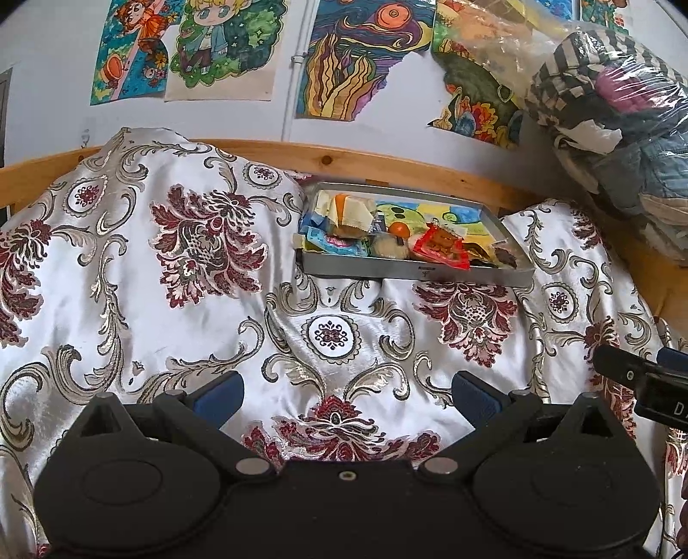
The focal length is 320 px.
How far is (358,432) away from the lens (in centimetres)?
26.9

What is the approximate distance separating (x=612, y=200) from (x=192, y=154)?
733mm

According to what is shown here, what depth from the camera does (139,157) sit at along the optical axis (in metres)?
0.341

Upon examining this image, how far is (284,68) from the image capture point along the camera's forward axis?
54.5 centimetres

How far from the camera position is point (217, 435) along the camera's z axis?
69mm

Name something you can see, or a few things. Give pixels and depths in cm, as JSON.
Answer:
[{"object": "blue packet", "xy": [327, 243], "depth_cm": 42.3}, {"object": "cream-and-orange packet", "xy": [348, 209], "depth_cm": 40.9}, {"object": "red packet", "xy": [443, 248], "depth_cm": 45.4}, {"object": "shallow grey metal tray", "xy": [413, 275], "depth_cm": 43.9}, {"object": "small orange fruit", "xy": [400, 229], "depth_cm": 49.1}]

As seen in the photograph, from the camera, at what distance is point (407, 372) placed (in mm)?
333

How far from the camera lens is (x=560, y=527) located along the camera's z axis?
34 mm

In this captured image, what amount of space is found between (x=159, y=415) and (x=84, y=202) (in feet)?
1.233

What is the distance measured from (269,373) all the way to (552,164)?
81.8cm

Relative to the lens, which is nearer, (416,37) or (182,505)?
(182,505)

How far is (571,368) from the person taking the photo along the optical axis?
336mm

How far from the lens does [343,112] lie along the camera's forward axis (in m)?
0.602

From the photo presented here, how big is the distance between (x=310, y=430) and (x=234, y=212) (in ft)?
0.921

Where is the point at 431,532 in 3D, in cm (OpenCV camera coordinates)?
(1.4, 3.9, 4.1)

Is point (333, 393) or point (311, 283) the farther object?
point (311, 283)

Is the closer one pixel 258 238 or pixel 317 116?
pixel 258 238

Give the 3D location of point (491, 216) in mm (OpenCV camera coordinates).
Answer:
(289, -162, 588)
